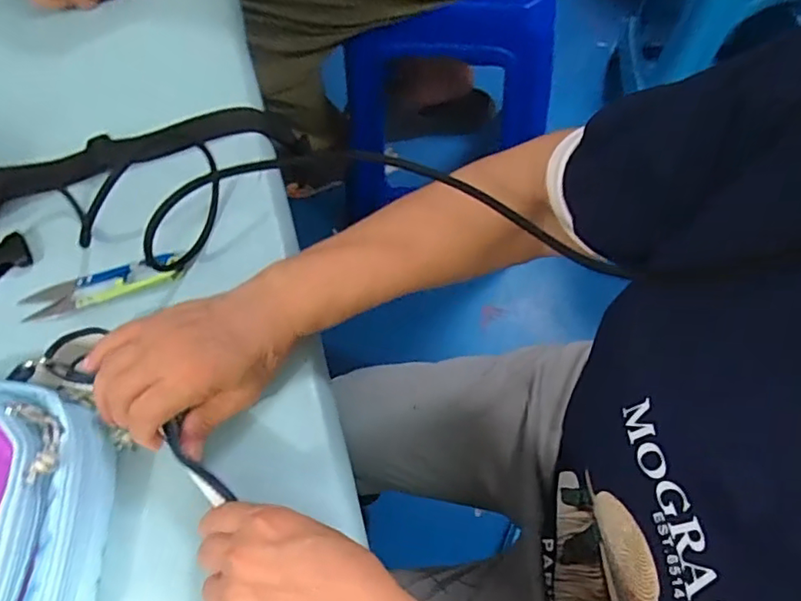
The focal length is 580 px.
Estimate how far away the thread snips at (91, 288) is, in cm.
42.1
